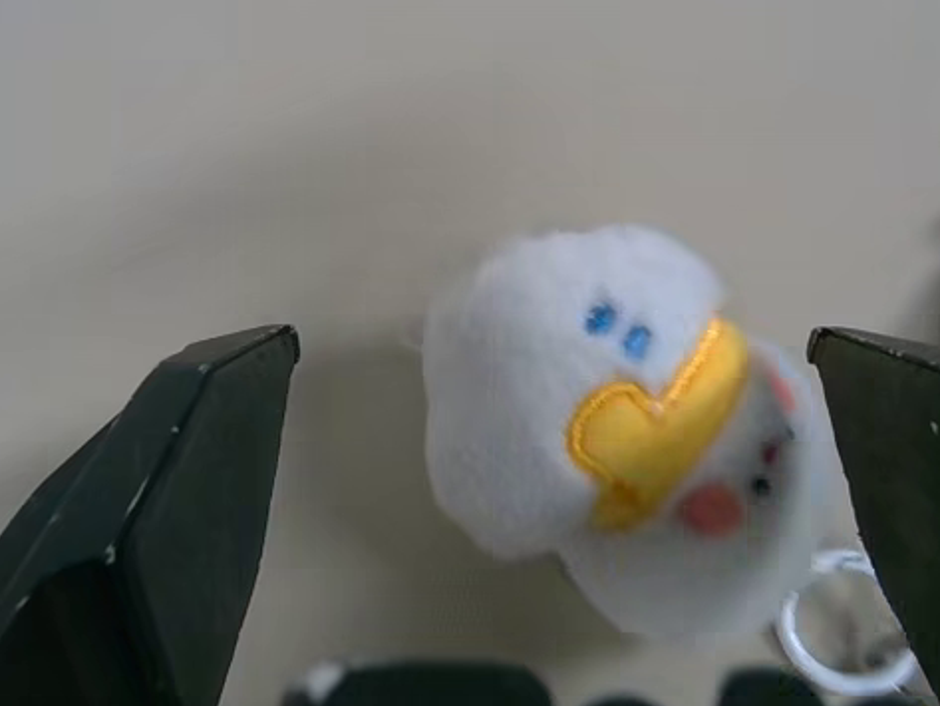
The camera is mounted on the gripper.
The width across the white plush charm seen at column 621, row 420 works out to 6.4 cm.
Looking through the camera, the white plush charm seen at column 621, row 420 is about 10.8 cm away.
